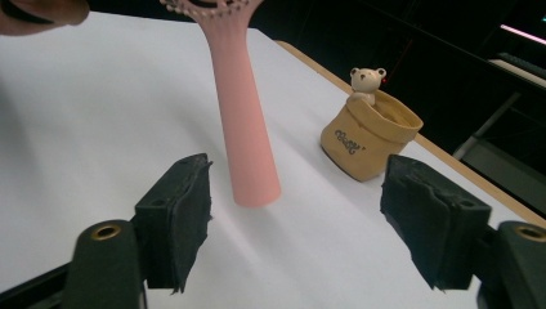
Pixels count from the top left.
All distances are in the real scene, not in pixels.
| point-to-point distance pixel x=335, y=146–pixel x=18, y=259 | 10.4 inches |
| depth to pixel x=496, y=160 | 56.9 inches |
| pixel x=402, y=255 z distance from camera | 9.5 inches |
